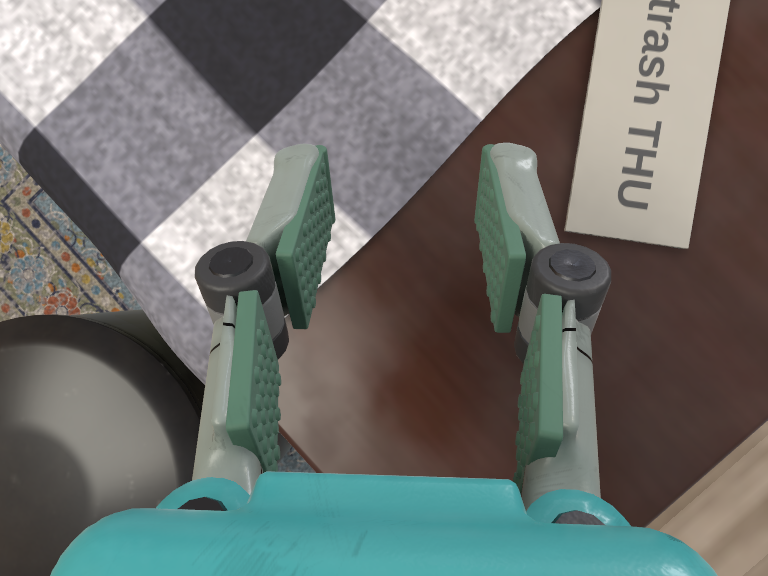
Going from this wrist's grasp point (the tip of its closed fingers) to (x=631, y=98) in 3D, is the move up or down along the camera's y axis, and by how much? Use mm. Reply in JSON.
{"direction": "up", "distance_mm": 51}

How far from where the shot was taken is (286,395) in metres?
0.204

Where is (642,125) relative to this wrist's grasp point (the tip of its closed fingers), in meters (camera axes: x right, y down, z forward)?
(0.090, -0.041, 0.058)

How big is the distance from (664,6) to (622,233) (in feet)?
0.275

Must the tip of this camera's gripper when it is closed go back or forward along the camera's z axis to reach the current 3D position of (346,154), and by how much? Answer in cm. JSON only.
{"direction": "forward", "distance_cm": 6.6}

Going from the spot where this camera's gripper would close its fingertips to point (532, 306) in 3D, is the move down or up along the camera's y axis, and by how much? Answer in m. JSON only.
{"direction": "down", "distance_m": 0.023}

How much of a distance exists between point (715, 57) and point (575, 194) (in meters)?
0.070

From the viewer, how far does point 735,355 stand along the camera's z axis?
193 mm

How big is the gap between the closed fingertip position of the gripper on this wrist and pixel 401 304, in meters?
0.071

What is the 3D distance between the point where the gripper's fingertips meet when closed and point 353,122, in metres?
0.081

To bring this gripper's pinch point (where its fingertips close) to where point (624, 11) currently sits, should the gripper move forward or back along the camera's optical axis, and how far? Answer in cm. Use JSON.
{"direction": "forward", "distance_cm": 5.7}

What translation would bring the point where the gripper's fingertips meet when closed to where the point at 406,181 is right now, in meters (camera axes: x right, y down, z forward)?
(0.004, -0.021, 0.064)

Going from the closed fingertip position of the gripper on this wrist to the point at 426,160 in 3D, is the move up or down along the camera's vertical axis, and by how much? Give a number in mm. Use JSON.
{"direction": "up", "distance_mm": 29}

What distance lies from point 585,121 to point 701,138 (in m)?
0.042

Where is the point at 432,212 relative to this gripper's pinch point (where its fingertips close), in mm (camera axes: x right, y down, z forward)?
(14, -10, 65)

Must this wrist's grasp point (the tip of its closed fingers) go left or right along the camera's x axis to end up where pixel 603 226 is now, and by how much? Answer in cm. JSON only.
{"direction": "right", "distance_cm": 7.6}

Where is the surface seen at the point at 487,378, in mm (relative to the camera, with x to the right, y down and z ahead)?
(39, 34, 199)

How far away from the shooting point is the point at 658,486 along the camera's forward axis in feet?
0.641

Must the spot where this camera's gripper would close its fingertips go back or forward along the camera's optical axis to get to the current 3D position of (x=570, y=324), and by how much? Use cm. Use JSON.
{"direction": "back", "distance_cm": 4.4}

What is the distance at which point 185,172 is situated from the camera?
20.5 centimetres
